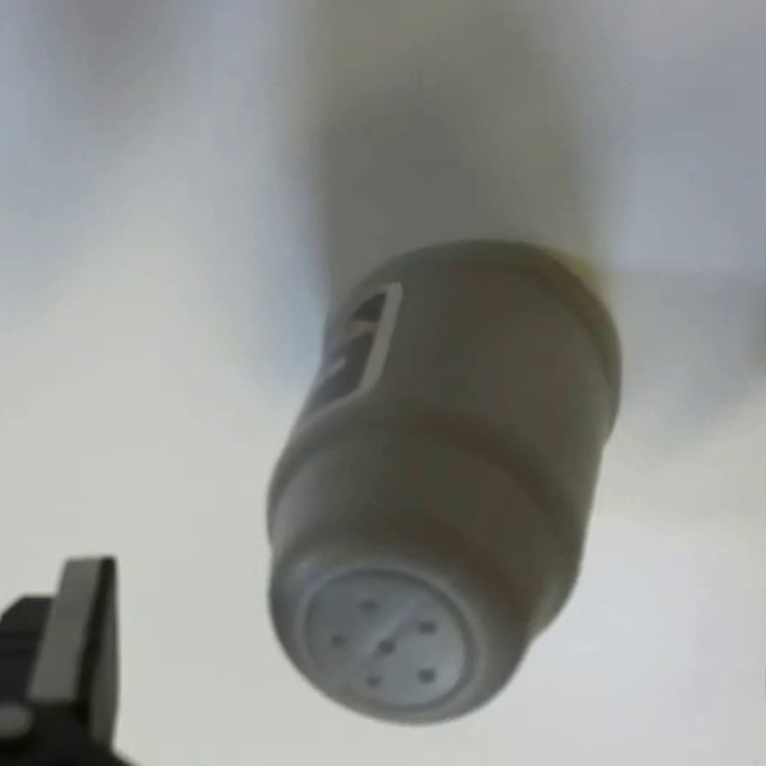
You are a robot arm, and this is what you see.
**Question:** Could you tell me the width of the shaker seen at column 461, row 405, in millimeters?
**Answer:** 39 millimeters

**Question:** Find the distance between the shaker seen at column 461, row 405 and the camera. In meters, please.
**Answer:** 0.147 meters

